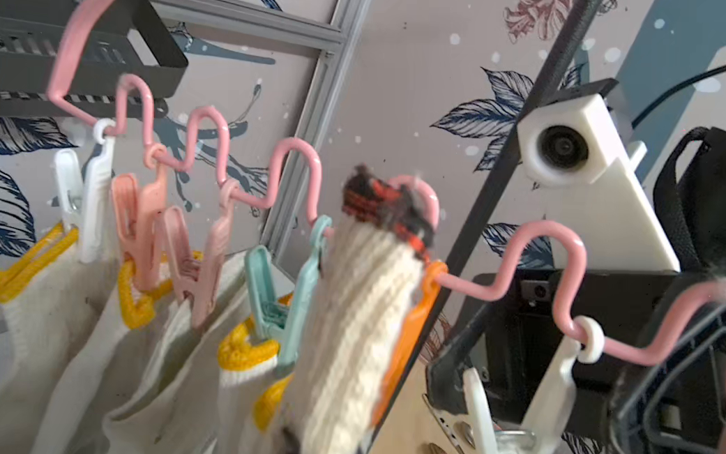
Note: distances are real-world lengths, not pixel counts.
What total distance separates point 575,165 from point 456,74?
1.806 feet

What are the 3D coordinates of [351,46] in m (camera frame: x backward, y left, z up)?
(-0.809, 0.025, 0.299)

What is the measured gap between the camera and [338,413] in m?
0.077

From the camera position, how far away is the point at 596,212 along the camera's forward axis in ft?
0.729

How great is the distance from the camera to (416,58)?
0.757 metres

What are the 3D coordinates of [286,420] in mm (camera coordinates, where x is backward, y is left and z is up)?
(-80, 13, -30)

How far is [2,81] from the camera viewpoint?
314 millimetres

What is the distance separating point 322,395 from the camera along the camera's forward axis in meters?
0.077

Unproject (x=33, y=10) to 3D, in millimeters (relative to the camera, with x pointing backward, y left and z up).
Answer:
(-403, 315, 193)

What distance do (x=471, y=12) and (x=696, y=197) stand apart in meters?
0.519

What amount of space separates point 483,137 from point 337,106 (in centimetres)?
27.5

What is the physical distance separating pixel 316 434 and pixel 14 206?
0.641 meters

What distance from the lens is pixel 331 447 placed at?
7.6cm

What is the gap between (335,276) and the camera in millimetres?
81

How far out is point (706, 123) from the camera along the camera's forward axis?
0.587 metres

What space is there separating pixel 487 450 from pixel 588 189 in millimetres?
113

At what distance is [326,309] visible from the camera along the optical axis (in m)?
0.080
